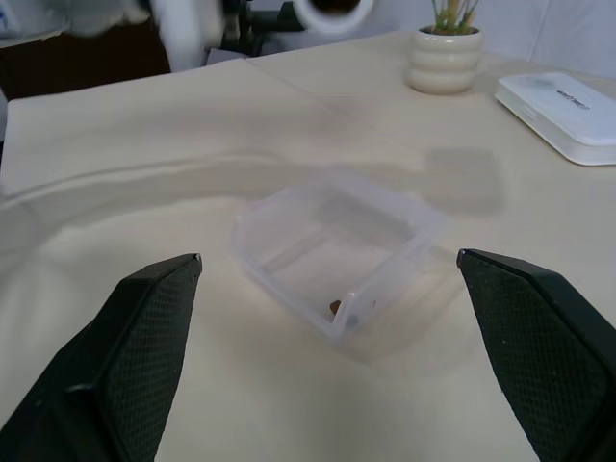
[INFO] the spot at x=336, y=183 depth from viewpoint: 337mm
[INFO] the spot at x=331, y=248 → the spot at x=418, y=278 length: 63mm
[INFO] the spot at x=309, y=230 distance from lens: 289mm
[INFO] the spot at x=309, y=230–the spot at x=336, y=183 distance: 68mm
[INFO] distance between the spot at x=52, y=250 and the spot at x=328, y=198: 218mm
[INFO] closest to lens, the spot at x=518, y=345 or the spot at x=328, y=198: the spot at x=518, y=345
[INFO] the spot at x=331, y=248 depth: 271mm
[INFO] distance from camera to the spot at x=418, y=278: 245mm
